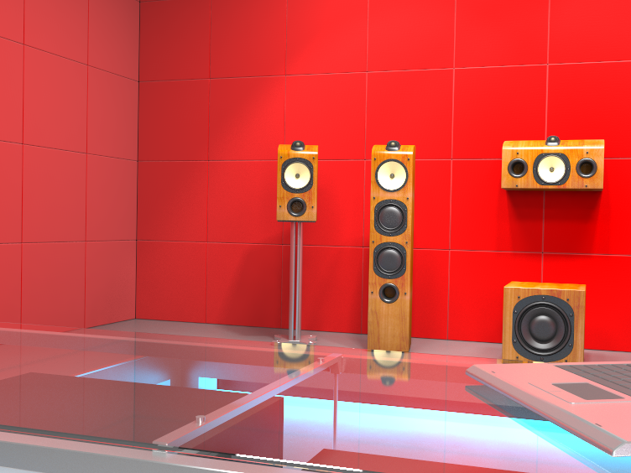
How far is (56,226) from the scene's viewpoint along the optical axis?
161 inches

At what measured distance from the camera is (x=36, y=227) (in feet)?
12.9

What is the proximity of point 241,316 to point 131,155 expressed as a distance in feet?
4.01

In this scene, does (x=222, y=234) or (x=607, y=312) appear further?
(x=222, y=234)

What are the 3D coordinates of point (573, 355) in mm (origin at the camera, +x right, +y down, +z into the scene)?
(1155, 532, 3274)

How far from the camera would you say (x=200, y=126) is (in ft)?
15.1

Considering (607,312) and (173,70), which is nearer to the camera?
(607,312)

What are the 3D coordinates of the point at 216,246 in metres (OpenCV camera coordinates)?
(-0.61, 0.06, 4.58)

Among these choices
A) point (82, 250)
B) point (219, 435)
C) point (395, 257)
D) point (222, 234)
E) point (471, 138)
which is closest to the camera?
point (219, 435)

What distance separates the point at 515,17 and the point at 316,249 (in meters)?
1.69

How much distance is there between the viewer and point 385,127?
165 inches

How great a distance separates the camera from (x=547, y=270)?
390cm

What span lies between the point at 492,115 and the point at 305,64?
114 cm

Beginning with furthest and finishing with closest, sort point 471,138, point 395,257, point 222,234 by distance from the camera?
point 222,234 > point 471,138 > point 395,257

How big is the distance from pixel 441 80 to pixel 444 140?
0.33 m

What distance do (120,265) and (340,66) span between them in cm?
180

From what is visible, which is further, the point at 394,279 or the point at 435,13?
the point at 435,13

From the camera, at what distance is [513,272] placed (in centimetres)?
396

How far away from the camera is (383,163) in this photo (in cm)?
363

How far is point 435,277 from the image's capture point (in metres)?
4.11

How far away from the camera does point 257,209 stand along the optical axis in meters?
4.48

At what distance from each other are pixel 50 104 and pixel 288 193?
136cm

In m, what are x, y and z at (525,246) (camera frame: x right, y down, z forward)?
(1.13, 0.06, 3.93)
